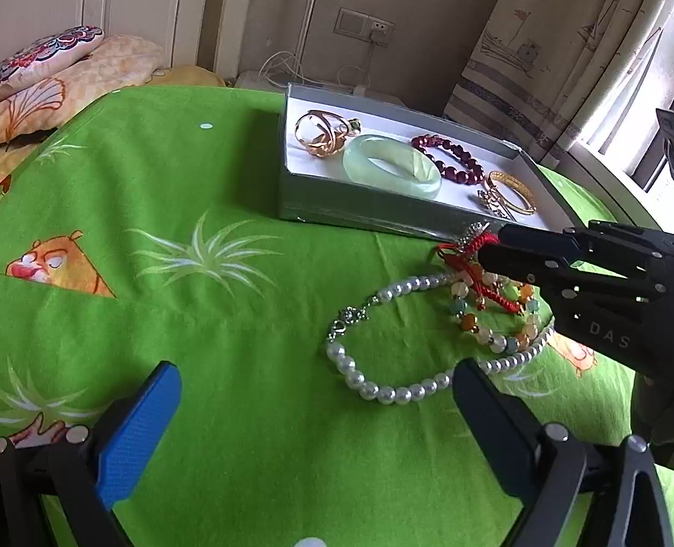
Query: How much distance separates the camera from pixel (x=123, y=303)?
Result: about 0.125 metres
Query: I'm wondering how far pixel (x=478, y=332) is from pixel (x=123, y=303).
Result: about 0.176 metres
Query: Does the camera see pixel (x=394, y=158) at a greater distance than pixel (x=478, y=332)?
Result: yes
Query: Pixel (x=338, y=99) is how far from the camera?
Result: about 0.293 metres
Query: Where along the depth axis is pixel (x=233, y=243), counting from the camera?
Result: about 0.168 metres
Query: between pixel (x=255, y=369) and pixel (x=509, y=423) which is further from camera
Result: pixel (x=255, y=369)
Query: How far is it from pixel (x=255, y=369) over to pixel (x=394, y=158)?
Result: about 0.211 metres
